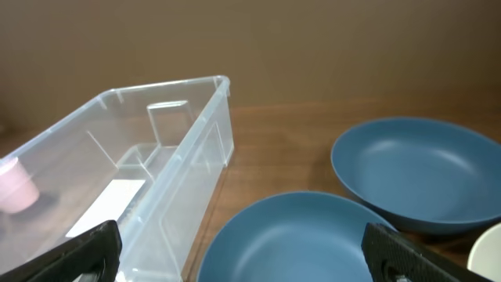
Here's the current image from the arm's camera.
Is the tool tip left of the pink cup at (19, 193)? no
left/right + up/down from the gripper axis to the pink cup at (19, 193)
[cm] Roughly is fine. The sideways and vertical offset from the gripper's axis to the pink cup at (19, 193) is 31 cm to the left and 13 cm down.
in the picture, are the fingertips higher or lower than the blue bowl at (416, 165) The fingertips are lower in the picture.
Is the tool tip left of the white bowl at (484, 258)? yes
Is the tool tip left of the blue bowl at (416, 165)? yes
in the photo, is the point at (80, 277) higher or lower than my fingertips In the photo, the point at (80, 277) appears lower than the fingertips.
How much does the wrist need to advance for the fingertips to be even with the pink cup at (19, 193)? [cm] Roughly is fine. 21 cm more.
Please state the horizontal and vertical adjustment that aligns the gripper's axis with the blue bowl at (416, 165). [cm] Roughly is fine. Go 24 cm to the right and 12 cm down.
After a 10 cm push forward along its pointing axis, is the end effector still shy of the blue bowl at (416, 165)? yes
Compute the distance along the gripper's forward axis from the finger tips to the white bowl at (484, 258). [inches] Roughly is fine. About 3 in.
